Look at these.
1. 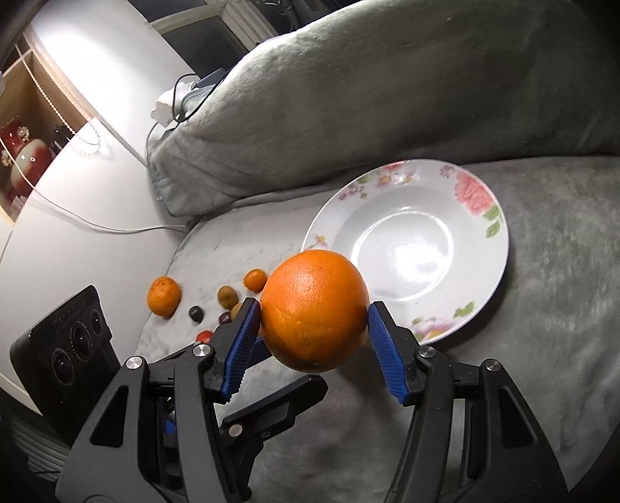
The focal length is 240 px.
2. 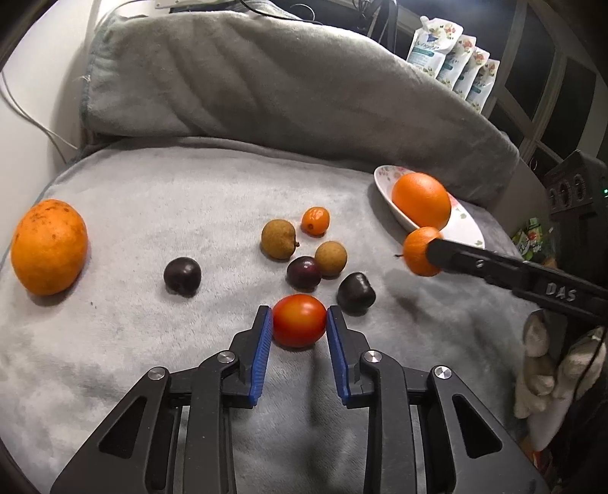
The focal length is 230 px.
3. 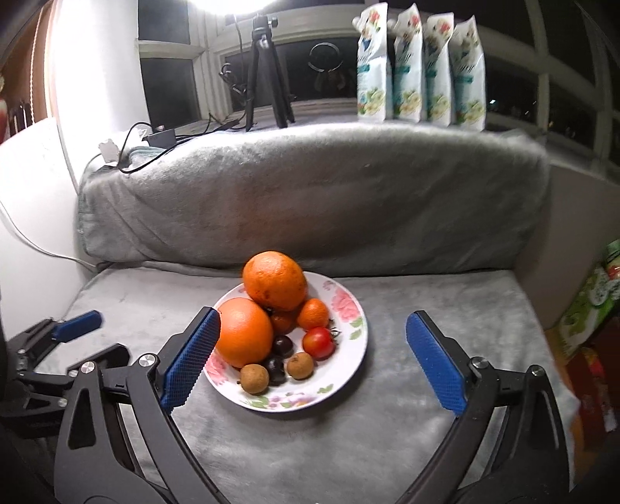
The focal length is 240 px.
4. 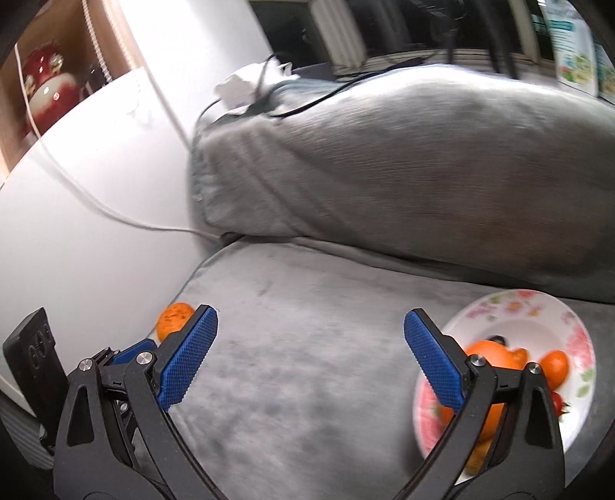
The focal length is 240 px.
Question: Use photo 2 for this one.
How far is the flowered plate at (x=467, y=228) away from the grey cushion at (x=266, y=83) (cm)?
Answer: 33

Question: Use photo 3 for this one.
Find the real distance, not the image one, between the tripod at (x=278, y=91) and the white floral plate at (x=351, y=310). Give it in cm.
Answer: 31

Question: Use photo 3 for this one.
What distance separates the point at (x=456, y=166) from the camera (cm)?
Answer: 22

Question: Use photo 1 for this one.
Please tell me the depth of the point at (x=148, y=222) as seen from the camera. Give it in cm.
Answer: 44

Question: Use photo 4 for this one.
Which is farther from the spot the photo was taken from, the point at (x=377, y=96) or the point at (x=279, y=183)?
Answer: point at (x=279, y=183)

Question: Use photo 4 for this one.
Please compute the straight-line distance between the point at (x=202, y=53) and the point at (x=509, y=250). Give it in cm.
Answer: 56

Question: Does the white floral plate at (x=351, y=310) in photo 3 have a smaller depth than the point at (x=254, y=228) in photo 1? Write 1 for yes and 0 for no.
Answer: 1

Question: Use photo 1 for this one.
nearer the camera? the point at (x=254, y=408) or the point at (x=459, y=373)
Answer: point at (x=459, y=373)

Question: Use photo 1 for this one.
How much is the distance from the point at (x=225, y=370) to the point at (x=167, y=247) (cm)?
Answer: 52

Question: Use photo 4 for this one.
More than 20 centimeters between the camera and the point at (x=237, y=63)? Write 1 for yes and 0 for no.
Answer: 1

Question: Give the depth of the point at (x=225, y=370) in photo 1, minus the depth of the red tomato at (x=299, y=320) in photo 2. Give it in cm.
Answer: -5

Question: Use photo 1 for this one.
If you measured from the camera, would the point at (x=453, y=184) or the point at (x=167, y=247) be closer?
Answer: point at (x=453, y=184)

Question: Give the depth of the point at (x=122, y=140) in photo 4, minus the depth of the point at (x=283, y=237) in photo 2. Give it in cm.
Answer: 10

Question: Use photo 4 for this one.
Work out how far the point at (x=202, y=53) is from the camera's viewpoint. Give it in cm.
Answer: 32

